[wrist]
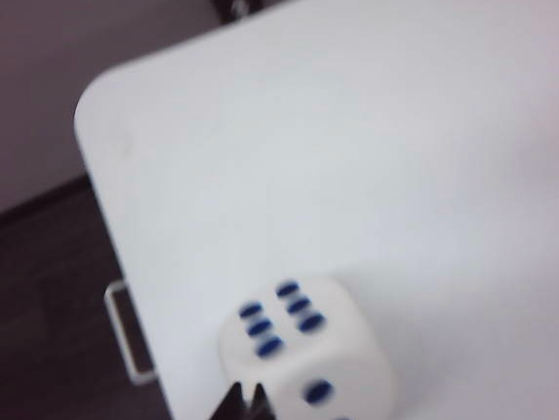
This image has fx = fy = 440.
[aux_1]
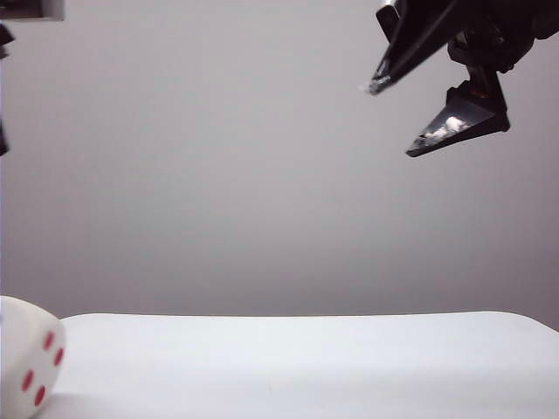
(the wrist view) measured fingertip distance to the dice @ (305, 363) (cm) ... 11.8
